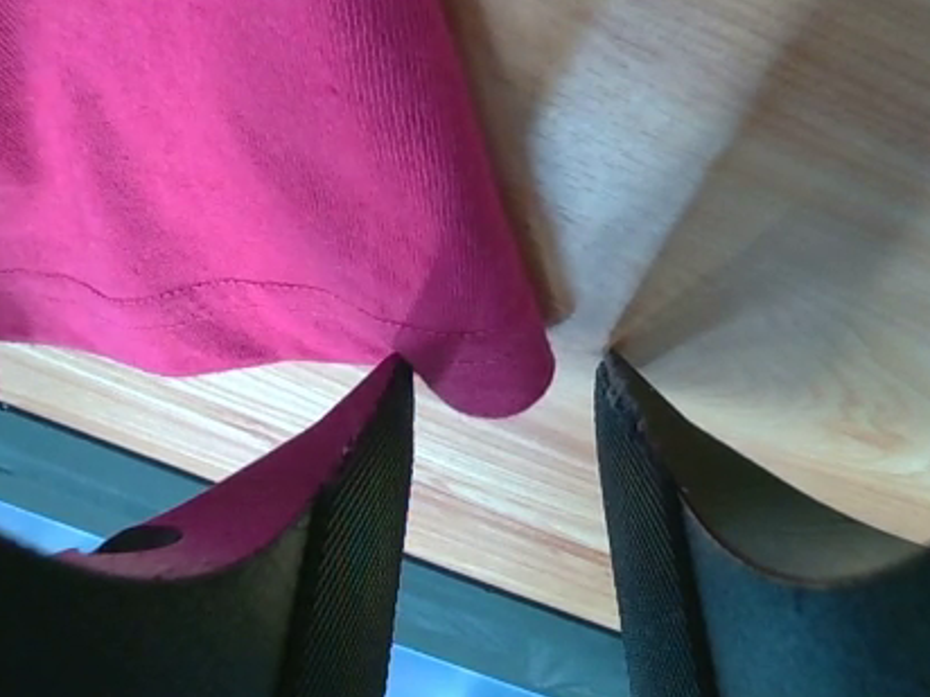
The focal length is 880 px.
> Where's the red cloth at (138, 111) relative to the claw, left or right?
Left
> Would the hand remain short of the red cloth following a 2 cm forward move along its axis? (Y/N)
N
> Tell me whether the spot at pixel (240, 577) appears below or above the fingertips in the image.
Below
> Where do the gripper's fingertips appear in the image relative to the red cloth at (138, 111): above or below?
Below
